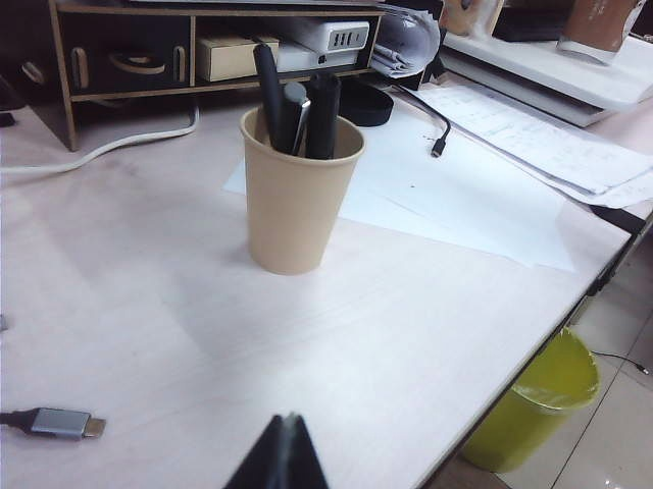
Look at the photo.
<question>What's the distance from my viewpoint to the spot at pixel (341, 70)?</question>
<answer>Looks like 55.9cm.</answer>
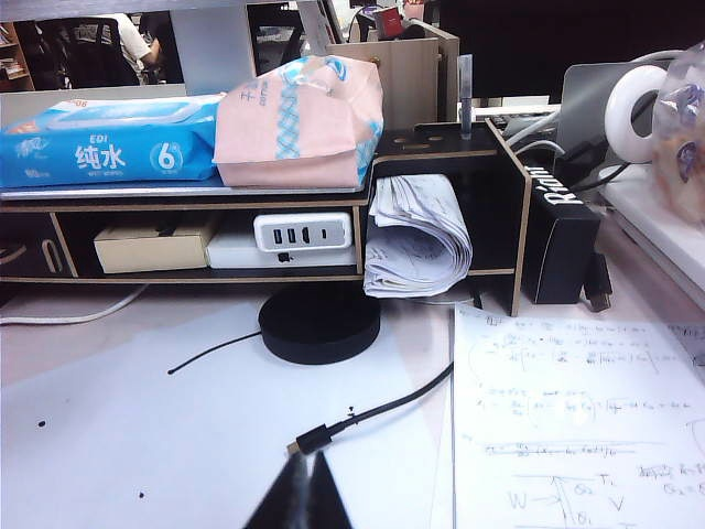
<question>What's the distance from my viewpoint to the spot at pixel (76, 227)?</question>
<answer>Looks like 41.8cm.</answer>
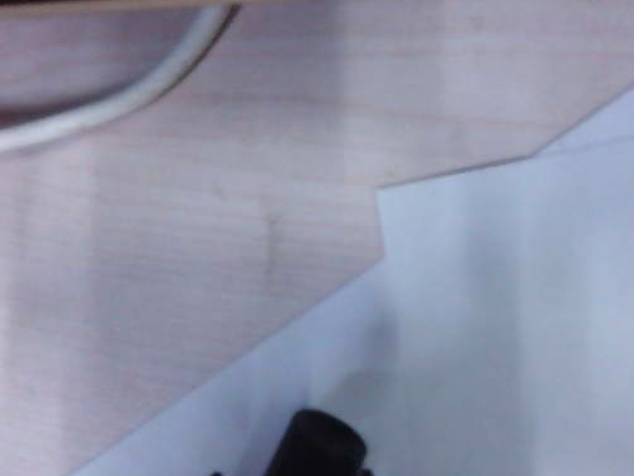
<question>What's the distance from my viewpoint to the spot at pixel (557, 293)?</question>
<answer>Looks like 9.7cm.</answer>
